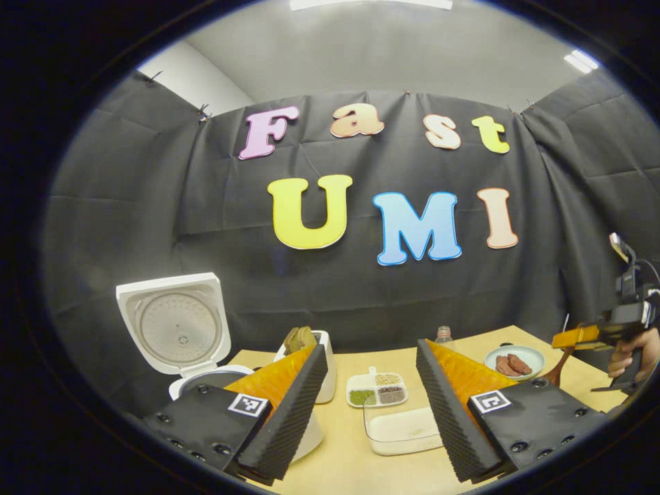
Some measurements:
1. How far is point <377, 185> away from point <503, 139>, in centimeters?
76.9 centimetres
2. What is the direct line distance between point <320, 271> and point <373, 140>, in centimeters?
67.7 centimetres
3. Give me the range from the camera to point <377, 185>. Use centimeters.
84.8 centimetres
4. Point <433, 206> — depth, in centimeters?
80.2 centimetres
